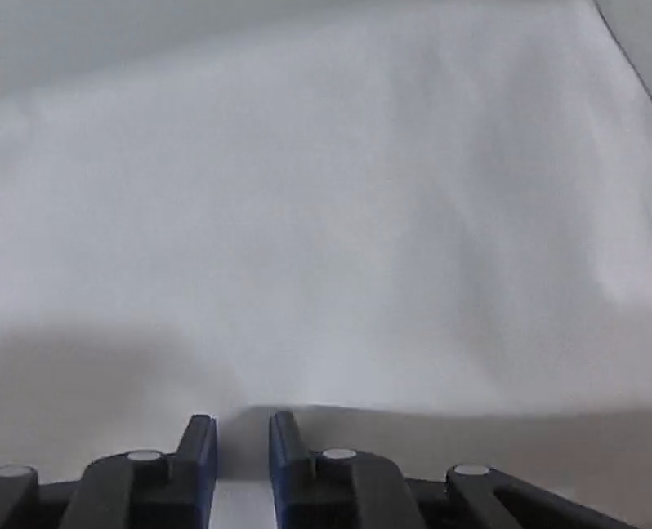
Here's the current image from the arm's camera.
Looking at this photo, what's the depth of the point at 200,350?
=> 221 millimetres
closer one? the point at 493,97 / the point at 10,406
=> the point at 10,406
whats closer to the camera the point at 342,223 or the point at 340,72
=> the point at 342,223
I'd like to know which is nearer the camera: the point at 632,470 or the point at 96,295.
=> the point at 632,470
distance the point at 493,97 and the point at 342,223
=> 103 millimetres
